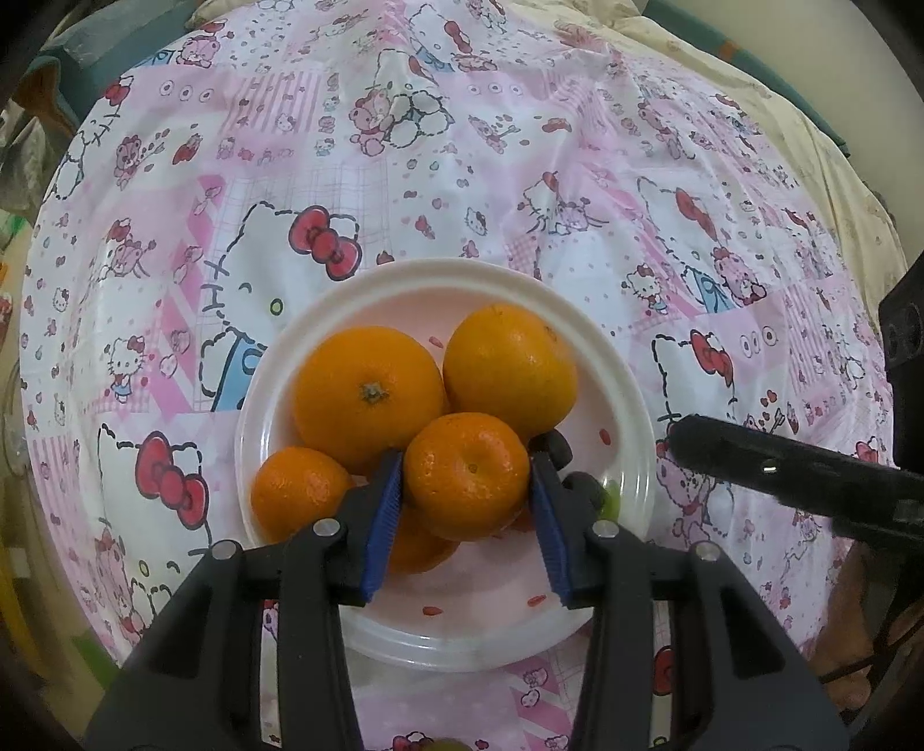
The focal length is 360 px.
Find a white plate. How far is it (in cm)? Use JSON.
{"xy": [607, 370], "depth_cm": 18.2}
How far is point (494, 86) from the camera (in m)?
0.277
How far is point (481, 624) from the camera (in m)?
0.130
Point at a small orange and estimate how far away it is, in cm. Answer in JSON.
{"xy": [466, 474], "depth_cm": 10.1}
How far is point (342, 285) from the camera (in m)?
0.163
